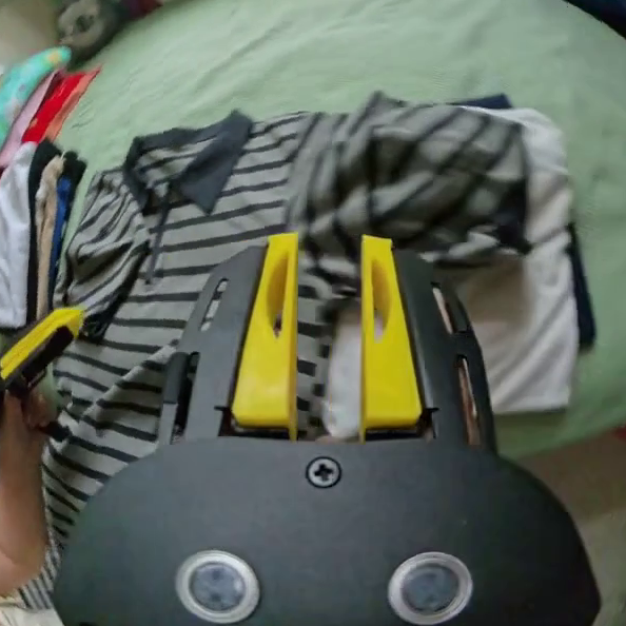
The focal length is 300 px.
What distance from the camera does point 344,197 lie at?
273mm

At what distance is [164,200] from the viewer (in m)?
0.41

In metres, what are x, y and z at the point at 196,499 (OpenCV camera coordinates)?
(-0.022, 0.036, 0.049)

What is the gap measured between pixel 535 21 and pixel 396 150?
1.928ft

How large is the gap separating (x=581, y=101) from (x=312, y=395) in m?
0.56

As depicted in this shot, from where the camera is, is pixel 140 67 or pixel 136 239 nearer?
pixel 136 239

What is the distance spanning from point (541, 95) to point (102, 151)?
2.937 feet

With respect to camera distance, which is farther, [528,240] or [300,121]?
[300,121]

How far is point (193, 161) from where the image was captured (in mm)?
394

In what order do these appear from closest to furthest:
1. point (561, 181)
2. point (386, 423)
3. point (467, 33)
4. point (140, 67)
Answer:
point (386, 423)
point (561, 181)
point (467, 33)
point (140, 67)

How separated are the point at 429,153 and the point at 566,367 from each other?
0.25 meters

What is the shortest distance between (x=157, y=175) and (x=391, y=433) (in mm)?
521

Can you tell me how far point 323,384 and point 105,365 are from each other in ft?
1.10

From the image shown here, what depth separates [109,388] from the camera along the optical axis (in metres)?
0.38

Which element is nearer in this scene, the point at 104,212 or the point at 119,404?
the point at 119,404

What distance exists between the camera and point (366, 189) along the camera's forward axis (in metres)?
0.26

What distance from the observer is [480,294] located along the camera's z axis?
246 mm

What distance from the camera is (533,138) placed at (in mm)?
225

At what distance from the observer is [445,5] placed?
0.36m

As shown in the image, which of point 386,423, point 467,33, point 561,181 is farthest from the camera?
point 467,33

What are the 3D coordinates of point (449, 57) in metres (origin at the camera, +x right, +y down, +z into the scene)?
(0.226, -0.413, 0.330)

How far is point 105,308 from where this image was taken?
0.40 m

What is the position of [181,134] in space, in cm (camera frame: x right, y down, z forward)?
(-23.9, -29.8, 42.5)
